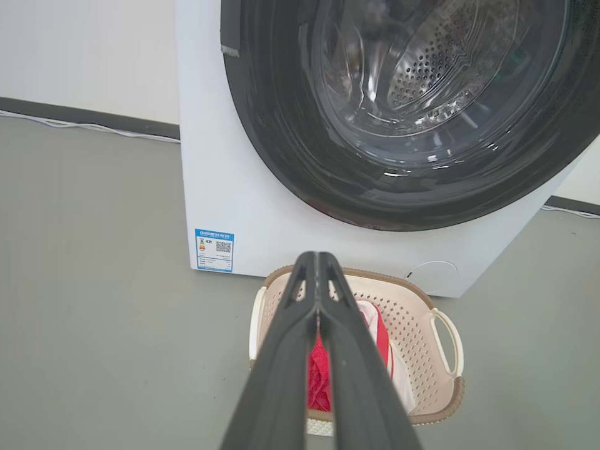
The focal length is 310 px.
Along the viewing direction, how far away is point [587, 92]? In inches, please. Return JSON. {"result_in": 14.2}
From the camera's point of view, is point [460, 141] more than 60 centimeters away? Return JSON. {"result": false}
